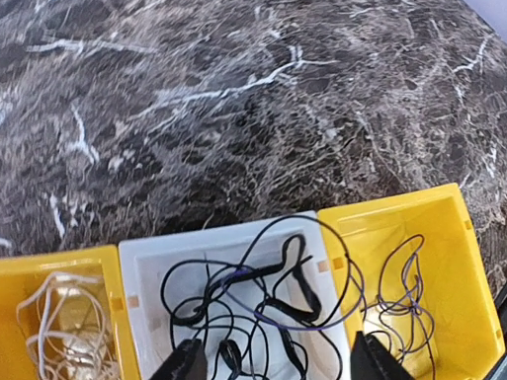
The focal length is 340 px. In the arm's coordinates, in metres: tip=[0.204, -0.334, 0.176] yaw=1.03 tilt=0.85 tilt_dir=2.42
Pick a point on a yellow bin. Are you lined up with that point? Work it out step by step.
Yellow bin: pixel (467, 341)
Going straight down, the gripper lands at: (237, 330)
Gap right in the image ≈ 0.175 m
Gap up in the image ≈ -0.024 m
Image right, in the arm's axes = (cos(yaw), sin(yaw)) = (cos(1.03), sin(1.03)) = (0.515, 0.857)
Image up, in the arm's axes = (-sin(yaw), cos(yaw)) = (-0.857, 0.515)
Move = gap right · image right + gap up · image up = 0.175 · (0.515, 0.857) + (-0.024) · (-0.857, 0.515) = (0.111, 0.138) m
Goal = tip + move = (0.204, -0.334) + (0.111, 0.138) = (0.315, -0.196) m
Distance to move = √(0.111² + 0.138²) = 0.177 m
Lined up (within 0.02 m)? 0.177 ≥ 0.02, so no
